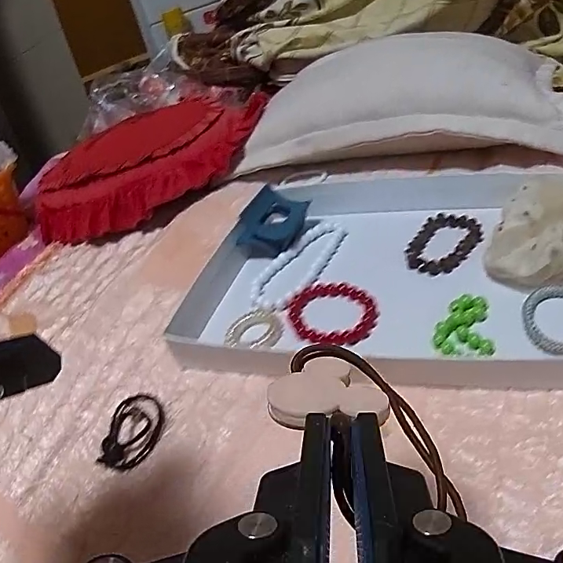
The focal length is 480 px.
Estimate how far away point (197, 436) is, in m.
0.298
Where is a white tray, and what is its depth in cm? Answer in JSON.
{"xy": [383, 213], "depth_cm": 45.2}
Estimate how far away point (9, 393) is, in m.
0.170
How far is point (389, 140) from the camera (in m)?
0.488
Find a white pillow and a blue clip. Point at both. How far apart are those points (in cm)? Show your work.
White pillow: at (426, 89), depth ≈ 46.7 cm
Blue clip: at (265, 235), depth ≈ 41.6 cm
Offset in the image plane ≈ 22.9 cm
Depth offset = 46.7 − 41.6 = 5.1 cm
Distance = √(offset in the image plane² + depth offset²) = √(22.9² + 5.1²) = 23.5 cm
